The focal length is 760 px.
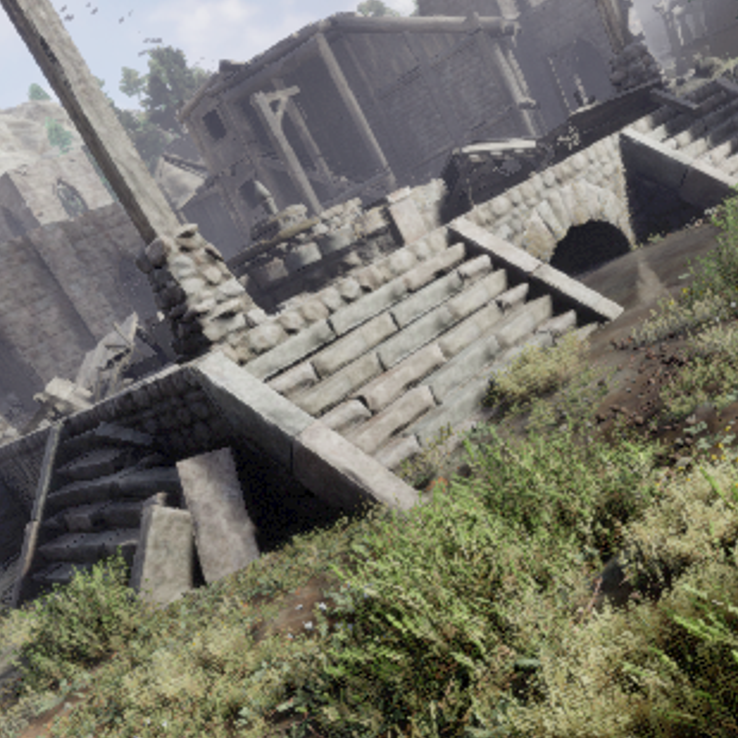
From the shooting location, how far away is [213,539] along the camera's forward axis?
6608mm

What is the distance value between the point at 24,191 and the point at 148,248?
55.2m

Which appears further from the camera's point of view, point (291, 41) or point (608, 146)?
point (291, 41)

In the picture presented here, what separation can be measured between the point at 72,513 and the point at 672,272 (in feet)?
24.4

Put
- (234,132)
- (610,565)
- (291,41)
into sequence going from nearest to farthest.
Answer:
(610,565) < (291,41) < (234,132)

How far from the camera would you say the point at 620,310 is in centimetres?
824

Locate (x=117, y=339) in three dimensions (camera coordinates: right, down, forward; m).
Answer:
(-4.74, -0.48, 15.83)

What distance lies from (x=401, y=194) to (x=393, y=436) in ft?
22.3

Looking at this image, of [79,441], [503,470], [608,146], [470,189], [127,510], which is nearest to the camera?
[503,470]

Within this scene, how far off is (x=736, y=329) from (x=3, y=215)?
2455 inches

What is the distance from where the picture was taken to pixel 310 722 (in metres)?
3.65

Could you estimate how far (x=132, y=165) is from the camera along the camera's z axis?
800 cm

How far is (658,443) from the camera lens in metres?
4.70

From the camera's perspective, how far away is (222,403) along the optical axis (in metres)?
6.94

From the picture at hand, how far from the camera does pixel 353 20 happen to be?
31467 mm

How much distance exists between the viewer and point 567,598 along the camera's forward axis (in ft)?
11.8

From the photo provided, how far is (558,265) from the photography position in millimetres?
12459

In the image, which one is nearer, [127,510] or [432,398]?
[432,398]

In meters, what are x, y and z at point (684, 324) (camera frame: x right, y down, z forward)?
(2.78, -0.39, 6.46)

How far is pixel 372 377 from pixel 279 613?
2822 mm

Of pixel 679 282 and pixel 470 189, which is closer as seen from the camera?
pixel 679 282

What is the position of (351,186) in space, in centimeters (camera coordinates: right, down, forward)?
(-47, -694, 3132)

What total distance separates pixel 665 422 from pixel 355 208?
1028cm
